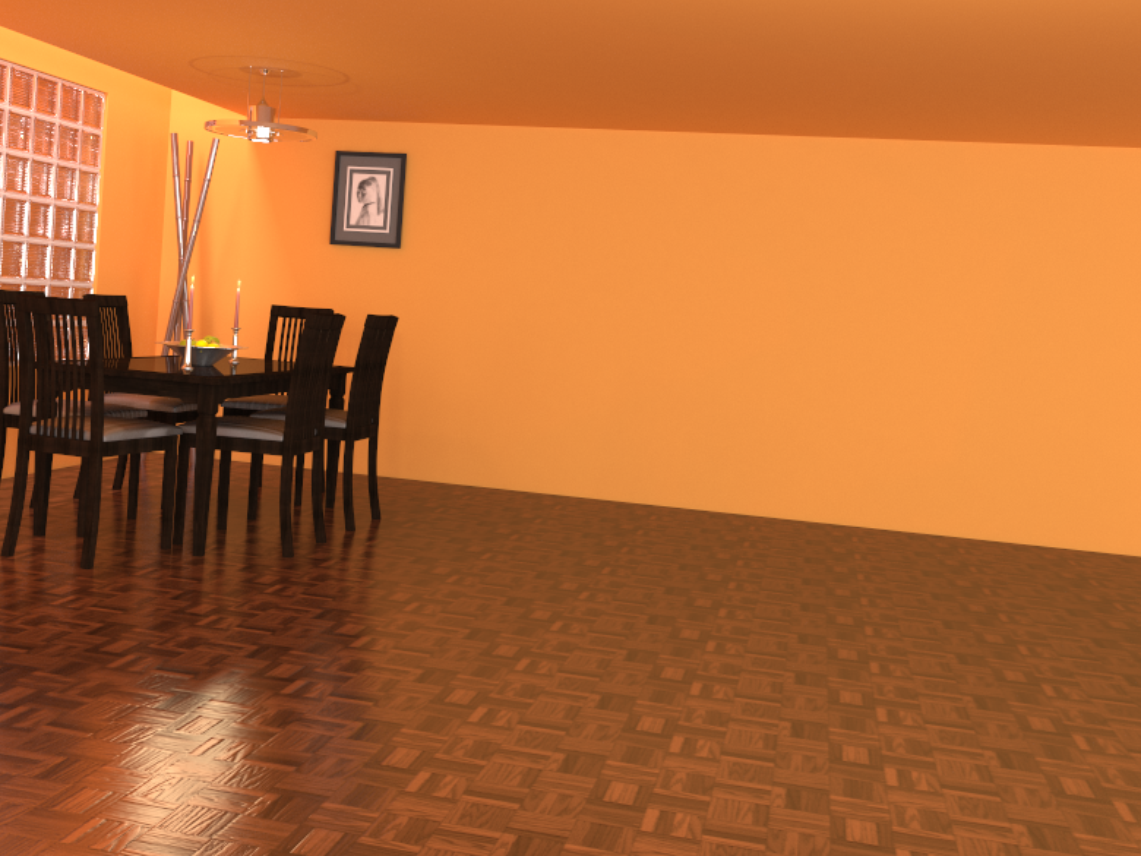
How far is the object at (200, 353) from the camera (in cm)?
472.8
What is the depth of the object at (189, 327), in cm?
445.1
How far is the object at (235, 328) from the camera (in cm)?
499.6
